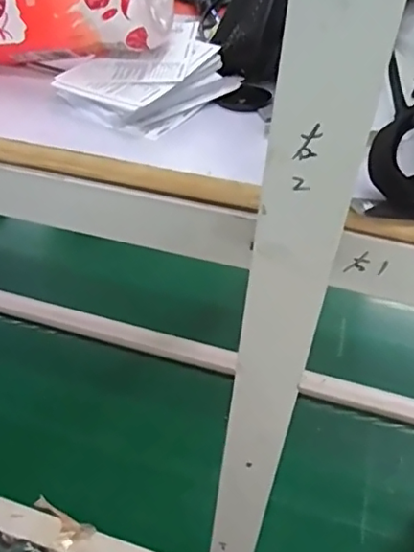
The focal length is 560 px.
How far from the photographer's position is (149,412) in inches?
32.29

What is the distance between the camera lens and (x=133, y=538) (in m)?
0.696

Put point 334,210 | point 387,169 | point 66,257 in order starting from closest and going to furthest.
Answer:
1. point 334,210
2. point 387,169
3. point 66,257

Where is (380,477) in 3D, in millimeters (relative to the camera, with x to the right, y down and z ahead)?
(242, 282, 782)

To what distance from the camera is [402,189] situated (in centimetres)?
28.9

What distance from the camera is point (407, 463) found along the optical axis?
801 mm

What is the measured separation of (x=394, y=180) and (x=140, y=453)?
596 mm

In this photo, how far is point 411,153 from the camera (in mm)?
359

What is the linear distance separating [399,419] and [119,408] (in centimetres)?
42.4

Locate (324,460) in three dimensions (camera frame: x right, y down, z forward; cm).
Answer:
(16.6, 26.2, 79.2)

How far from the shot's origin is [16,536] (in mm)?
679

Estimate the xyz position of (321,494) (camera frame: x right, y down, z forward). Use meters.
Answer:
(0.154, 0.296, 0.753)

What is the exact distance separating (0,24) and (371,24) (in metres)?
0.269

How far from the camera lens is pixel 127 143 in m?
0.351

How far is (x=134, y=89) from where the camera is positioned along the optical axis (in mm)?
358

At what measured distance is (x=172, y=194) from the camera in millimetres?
321

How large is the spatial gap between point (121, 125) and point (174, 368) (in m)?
0.582

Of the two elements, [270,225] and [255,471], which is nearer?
[270,225]

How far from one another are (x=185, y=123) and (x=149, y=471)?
0.533 m

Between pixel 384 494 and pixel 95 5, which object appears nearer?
pixel 95 5

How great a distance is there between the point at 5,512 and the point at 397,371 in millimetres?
649

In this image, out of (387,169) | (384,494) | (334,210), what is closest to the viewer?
(334,210)

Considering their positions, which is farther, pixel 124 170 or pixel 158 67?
pixel 158 67
